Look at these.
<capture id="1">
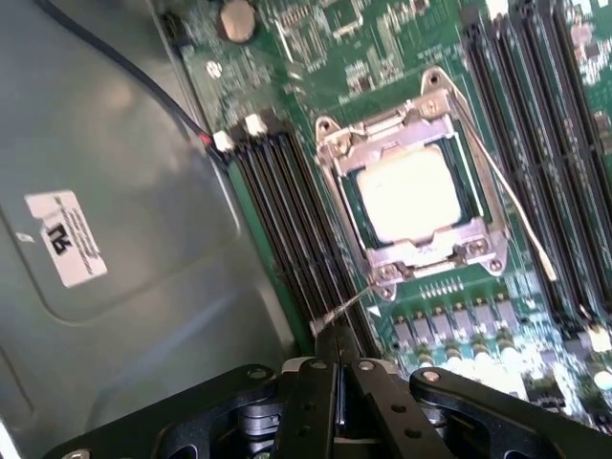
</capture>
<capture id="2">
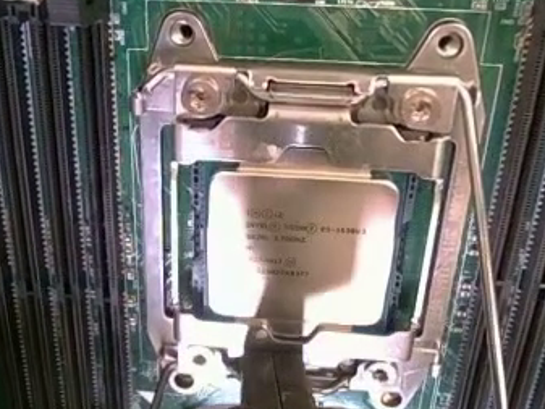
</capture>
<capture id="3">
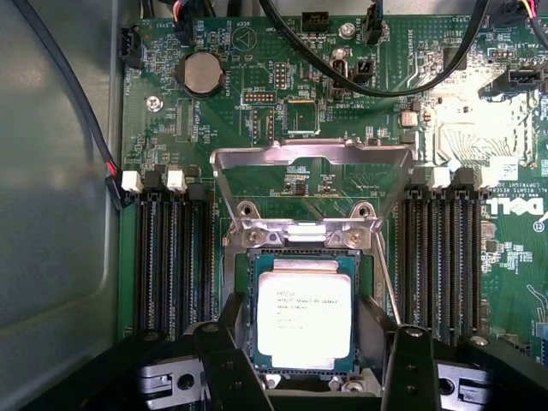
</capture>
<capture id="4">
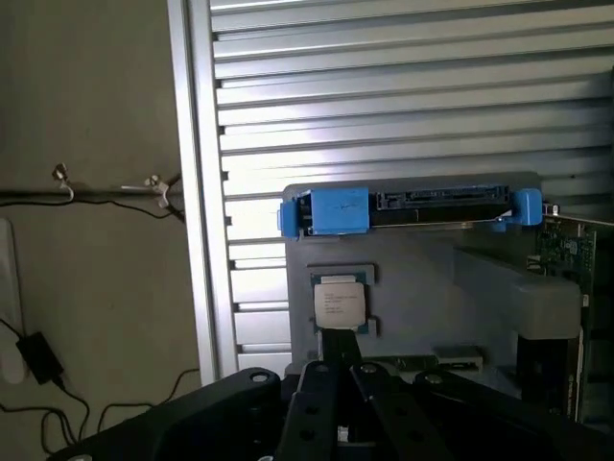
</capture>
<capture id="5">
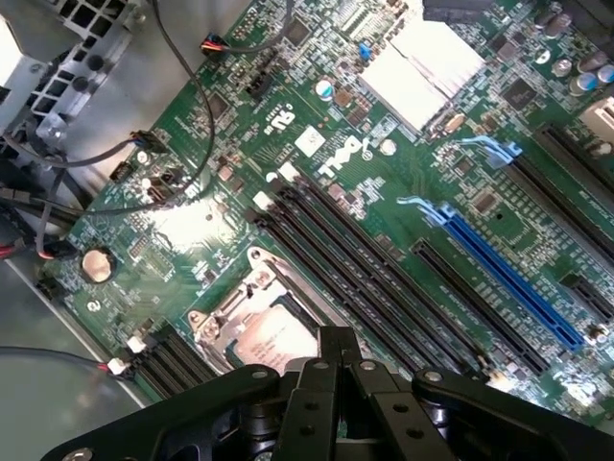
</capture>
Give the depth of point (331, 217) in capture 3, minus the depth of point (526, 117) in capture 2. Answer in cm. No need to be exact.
2 centimetres
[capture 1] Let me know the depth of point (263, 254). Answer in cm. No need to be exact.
22 centimetres
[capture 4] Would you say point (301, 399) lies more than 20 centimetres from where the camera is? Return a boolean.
False
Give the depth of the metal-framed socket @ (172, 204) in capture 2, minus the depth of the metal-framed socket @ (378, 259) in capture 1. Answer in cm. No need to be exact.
-5 centimetres
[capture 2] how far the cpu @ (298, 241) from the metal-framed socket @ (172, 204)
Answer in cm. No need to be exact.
3 centimetres
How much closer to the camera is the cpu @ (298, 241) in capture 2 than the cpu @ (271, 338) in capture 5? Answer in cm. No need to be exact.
7 centimetres
